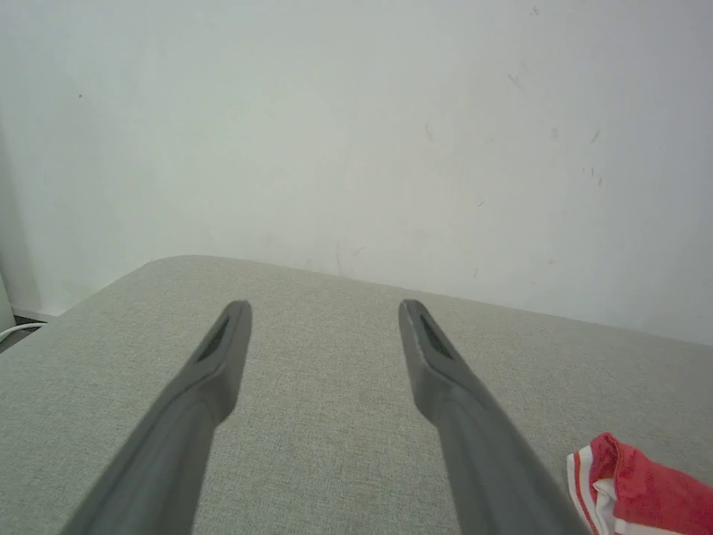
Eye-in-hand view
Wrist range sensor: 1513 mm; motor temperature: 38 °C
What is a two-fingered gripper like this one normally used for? Grasping and holding objects
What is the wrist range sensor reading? 1513 mm
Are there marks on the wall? Yes, a few small scuffs
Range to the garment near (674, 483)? approximately 23 centimeters
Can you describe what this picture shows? A gripper's two grey fingers reach over a grey, fabric-like surface in front of a scuffed white wall, with a piece of red and white cloth at the lower right.
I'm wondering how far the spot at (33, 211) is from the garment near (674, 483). approximately 113 centimeters
